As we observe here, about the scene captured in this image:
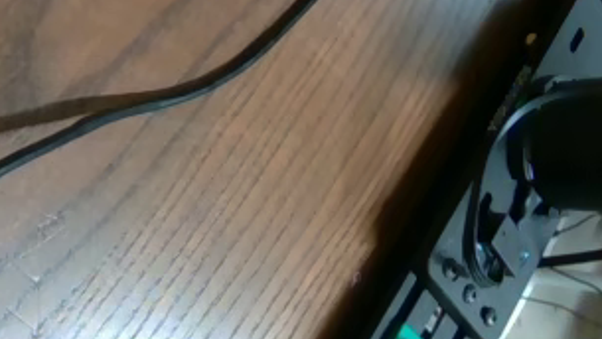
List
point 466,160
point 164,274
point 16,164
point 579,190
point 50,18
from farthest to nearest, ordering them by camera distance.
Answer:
point 466,160 > point 579,190 > point 164,274 > point 50,18 > point 16,164

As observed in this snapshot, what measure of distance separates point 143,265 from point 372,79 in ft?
0.448

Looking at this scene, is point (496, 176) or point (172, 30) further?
point (496, 176)

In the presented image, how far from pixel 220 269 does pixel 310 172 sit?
0.059 meters

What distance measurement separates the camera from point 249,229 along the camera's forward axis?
0.255 m

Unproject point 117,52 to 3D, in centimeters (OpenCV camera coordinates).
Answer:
(-6.4, -4.1, 22.0)

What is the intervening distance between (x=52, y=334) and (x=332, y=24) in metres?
0.171

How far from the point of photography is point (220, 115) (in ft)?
0.808

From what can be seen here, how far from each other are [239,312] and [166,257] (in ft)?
0.135

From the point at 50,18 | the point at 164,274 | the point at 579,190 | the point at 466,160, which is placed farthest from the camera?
the point at 466,160

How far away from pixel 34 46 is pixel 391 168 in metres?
0.170

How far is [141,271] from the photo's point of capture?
225 mm

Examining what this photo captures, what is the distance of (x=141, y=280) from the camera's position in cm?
22.5

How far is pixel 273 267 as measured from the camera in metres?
0.264

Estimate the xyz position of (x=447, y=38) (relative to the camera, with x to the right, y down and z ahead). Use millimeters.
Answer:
(71, -64, 331)

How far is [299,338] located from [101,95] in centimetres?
13.1

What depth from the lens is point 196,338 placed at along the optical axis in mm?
240

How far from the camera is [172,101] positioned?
0.231 meters

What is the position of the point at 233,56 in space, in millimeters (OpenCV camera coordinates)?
(-27, -43, 250)

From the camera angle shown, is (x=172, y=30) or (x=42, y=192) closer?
(x=42, y=192)

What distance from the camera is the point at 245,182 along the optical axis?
254mm

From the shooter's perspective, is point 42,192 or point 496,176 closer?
point 42,192

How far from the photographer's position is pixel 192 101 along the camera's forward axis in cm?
23.9
